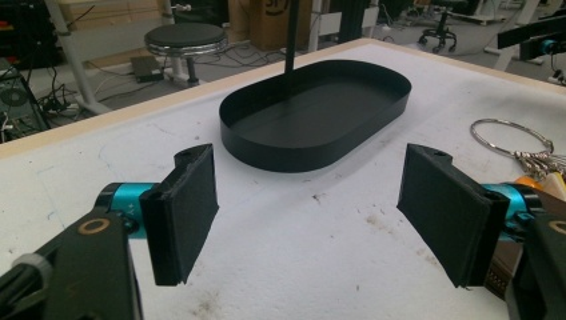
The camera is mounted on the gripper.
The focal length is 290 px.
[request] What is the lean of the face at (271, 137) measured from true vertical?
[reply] 89 degrees
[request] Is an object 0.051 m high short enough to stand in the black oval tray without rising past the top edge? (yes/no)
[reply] No
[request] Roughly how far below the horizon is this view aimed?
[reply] 37 degrees
